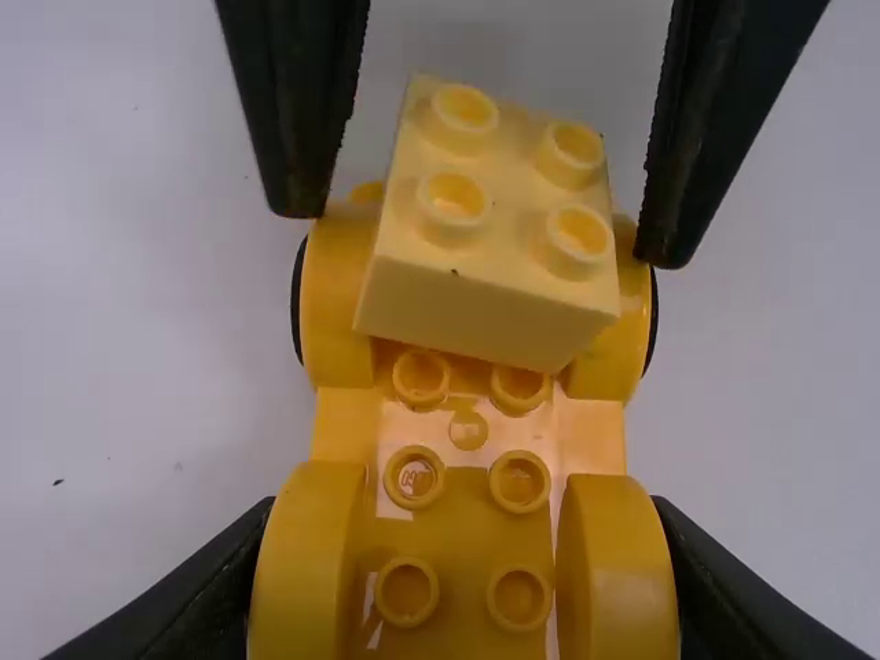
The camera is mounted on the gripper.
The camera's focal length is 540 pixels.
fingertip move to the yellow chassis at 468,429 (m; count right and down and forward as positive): [0.002, -0.020, 0.002]
